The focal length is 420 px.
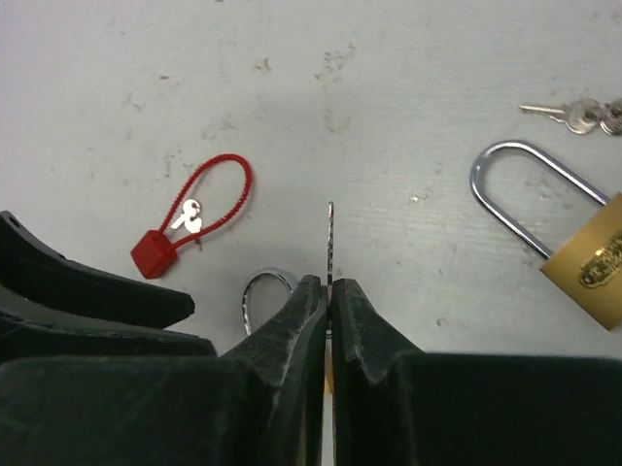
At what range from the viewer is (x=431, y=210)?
27.0 centimetres

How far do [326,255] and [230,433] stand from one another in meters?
0.271

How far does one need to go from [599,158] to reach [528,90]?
58 mm

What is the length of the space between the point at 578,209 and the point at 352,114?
163mm

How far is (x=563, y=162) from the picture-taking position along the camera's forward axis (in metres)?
0.233

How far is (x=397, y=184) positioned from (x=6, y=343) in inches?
8.81

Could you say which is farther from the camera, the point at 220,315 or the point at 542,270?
the point at 220,315

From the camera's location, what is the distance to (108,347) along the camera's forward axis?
0.611 feet

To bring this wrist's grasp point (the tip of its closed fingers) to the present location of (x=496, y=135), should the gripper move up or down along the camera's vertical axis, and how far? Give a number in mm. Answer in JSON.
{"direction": "up", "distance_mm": 78}

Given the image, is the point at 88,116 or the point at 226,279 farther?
the point at 88,116

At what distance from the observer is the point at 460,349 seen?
9.89 inches

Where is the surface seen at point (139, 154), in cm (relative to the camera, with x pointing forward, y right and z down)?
(42.9, -17.0, -7.8)

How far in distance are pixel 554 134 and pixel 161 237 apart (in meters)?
0.318

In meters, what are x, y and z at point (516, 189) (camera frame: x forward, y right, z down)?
(0.244, 0.123, -0.026)

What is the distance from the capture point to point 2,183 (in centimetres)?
56.6

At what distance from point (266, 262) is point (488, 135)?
185 millimetres

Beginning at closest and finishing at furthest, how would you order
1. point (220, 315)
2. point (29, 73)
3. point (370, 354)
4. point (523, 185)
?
1. point (370, 354)
2. point (523, 185)
3. point (220, 315)
4. point (29, 73)

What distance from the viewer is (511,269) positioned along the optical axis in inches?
9.49

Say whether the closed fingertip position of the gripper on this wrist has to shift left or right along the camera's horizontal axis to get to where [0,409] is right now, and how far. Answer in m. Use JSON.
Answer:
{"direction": "left", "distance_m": 0.030}

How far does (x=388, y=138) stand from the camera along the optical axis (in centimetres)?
29.1

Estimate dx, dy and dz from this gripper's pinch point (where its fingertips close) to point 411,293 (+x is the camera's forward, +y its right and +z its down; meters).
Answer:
(0.122, 0.059, 0.022)

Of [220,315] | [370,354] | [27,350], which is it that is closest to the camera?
[370,354]

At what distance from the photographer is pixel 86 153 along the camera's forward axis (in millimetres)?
477

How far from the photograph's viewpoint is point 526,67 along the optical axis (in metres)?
0.249

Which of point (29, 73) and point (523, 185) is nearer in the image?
point (523, 185)

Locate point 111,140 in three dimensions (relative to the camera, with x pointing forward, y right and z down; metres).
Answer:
(0.456, -0.210, -0.098)

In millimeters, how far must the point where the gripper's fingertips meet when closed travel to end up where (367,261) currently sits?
144
